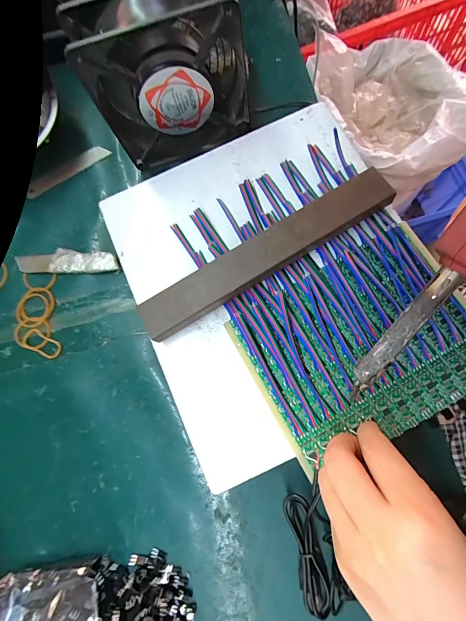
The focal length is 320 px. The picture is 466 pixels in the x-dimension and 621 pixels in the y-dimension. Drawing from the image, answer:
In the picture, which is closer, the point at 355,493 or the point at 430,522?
the point at 430,522

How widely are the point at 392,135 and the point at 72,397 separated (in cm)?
81.2

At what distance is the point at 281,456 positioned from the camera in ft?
0.725

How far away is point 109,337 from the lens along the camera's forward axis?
11.46 inches

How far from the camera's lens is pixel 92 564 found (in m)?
0.250

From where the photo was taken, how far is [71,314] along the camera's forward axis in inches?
11.86

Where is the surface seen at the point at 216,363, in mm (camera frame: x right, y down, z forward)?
(-12, 40, 242)

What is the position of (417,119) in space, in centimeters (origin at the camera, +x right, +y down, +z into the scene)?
(42.0, -43.5, 69.1)

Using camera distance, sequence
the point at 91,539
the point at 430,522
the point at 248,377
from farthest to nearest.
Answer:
the point at 91,539
the point at 248,377
the point at 430,522

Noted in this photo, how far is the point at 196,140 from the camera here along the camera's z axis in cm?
30.8

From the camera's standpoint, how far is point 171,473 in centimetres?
26.1

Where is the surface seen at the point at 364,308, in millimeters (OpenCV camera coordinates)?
(100, -2, 234)

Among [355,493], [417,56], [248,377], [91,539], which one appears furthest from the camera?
[417,56]

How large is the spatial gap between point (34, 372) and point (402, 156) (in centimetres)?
69.0

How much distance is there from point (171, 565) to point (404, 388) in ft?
0.730

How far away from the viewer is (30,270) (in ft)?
1.024

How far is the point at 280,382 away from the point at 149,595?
18.5cm

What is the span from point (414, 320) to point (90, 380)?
26.0cm

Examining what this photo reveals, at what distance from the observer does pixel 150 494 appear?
0.261 metres

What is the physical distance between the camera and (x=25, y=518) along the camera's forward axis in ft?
0.882

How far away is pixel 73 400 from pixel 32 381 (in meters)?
0.043

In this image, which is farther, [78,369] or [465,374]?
[78,369]
